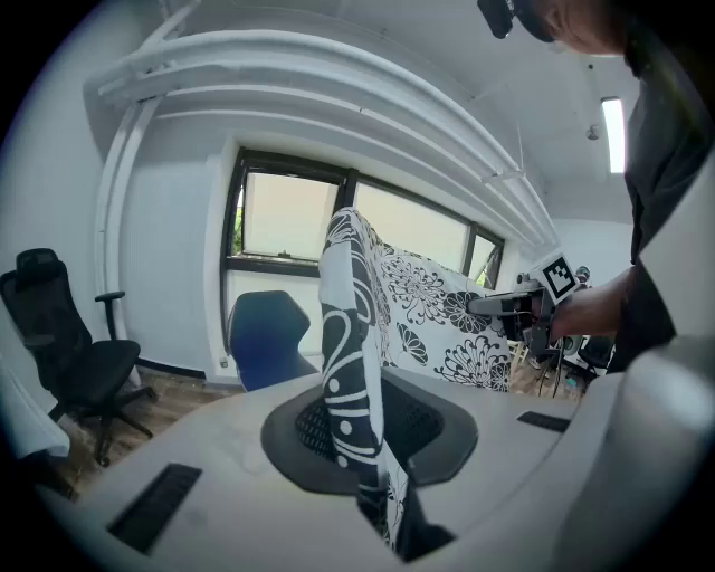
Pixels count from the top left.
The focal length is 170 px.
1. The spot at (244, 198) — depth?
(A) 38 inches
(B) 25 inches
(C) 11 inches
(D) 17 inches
(A)
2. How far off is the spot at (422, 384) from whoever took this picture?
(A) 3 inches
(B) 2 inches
(A)
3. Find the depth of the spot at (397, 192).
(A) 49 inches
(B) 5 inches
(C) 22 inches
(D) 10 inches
(A)
